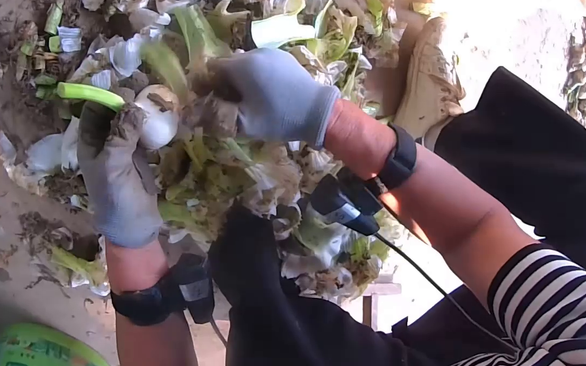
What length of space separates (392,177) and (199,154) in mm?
192

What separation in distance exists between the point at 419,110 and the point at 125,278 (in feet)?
1.47

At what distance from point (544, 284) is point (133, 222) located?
1.049 feet

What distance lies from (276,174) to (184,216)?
11.8 centimetres

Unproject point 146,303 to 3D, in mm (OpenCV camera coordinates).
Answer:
(-129, 113, 265)

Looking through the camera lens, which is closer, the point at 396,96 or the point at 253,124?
the point at 253,124

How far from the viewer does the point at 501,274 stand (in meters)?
0.22

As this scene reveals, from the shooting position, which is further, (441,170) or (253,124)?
(441,170)

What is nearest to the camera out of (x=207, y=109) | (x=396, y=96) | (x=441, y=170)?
(x=207, y=109)

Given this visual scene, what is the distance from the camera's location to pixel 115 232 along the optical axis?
24.2cm

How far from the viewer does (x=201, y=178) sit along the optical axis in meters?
0.33

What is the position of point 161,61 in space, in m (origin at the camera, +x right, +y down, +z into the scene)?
(-0.119, -0.107, 0.269)

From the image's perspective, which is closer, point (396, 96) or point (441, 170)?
point (441, 170)

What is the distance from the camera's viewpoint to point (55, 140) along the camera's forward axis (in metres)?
0.34

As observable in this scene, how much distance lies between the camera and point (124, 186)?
23.6 centimetres

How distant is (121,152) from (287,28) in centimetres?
22.2

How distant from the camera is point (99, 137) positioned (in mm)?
237

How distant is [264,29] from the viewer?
0.32m

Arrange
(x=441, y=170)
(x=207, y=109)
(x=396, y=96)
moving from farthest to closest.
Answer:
(x=396, y=96) > (x=441, y=170) > (x=207, y=109)

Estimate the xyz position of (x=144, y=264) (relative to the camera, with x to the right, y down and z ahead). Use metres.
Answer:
(-0.129, 0.075, 0.266)

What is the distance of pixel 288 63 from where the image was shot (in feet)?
0.88

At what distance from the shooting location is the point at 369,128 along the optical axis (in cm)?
26.5

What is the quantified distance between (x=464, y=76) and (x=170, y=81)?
0.55 metres
